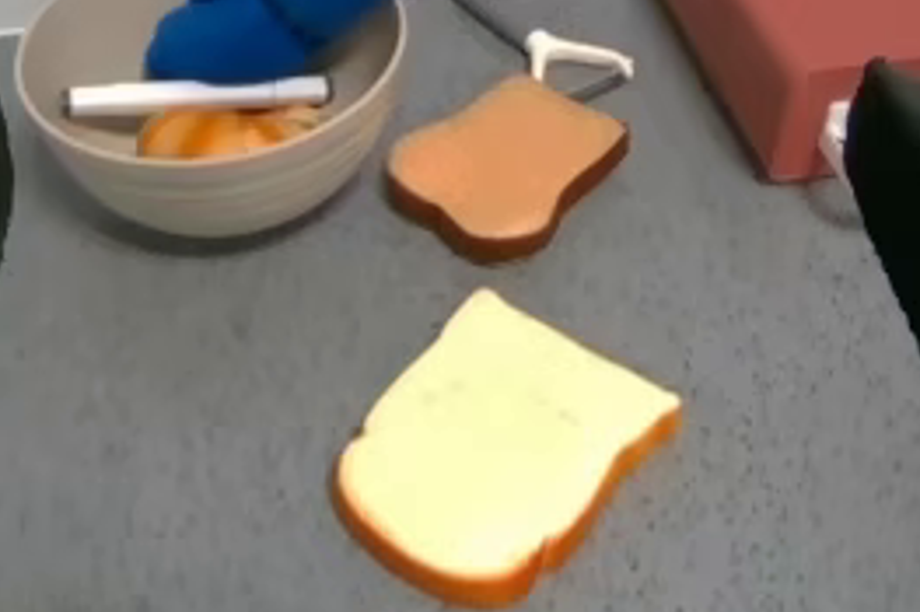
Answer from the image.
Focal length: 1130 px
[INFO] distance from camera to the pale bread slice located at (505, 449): 38.6cm
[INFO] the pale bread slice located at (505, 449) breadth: 10.3cm
